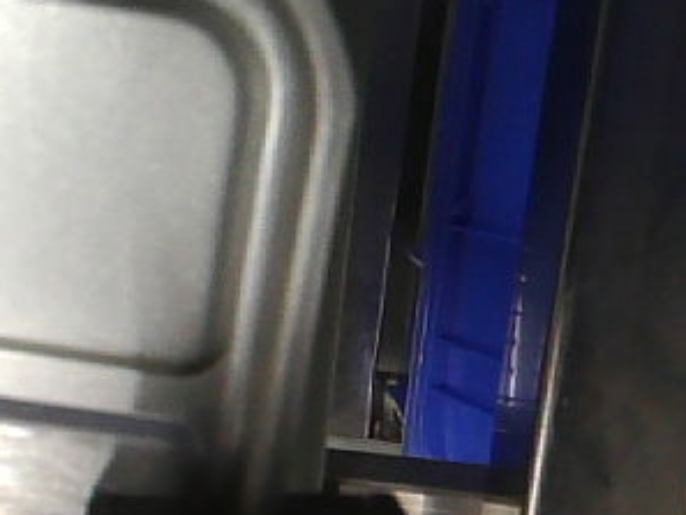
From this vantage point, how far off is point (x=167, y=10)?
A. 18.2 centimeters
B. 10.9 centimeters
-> B. 10.9 centimeters
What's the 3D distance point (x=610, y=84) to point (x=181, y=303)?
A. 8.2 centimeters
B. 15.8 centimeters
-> B. 15.8 centimeters
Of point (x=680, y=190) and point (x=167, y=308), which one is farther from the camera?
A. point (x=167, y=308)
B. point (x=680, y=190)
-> B. point (x=680, y=190)
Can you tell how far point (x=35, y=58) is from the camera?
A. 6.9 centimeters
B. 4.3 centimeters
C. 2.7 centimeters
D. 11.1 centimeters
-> D. 11.1 centimeters
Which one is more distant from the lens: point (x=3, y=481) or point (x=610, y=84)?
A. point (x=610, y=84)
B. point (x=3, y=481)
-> A. point (x=610, y=84)
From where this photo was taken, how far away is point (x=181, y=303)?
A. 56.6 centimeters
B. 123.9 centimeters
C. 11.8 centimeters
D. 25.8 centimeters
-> C. 11.8 centimeters
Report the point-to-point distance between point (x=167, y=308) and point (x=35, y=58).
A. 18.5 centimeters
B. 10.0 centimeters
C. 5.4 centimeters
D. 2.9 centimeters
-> D. 2.9 centimeters
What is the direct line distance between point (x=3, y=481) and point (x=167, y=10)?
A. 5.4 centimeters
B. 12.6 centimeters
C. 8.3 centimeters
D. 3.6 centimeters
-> A. 5.4 centimeters
